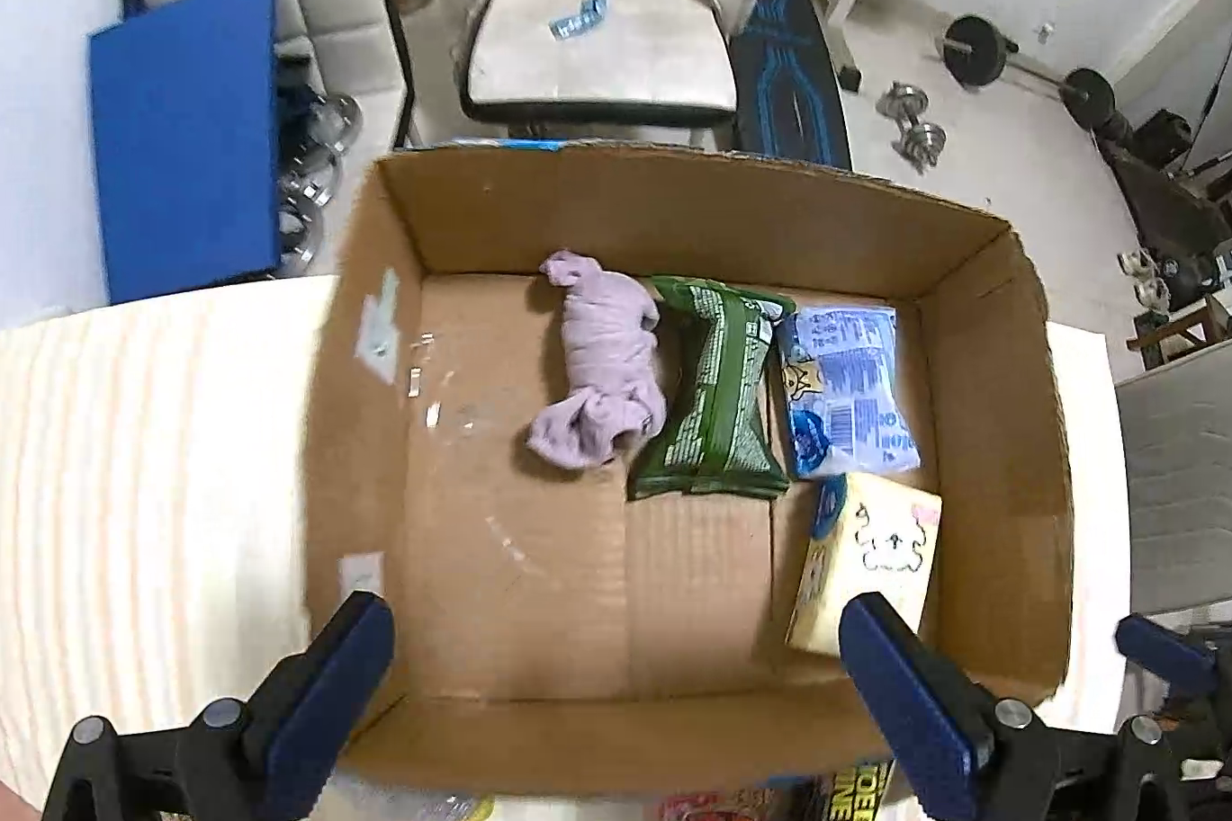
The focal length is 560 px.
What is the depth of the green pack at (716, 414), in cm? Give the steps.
Real size ≈ 11.1 cm
Opposite edges: (708, 494), (729, 287)
Size in pixels = √((729 − 708)² + (494 − 287)²) = 208 px
Distance from the camera = focal length × real size ÷ size in pixels = 560 × 11.1 ÷ 208 = 29.9 cm
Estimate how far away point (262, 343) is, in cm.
30.9
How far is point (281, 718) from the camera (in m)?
0.067
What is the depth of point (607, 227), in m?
0.269
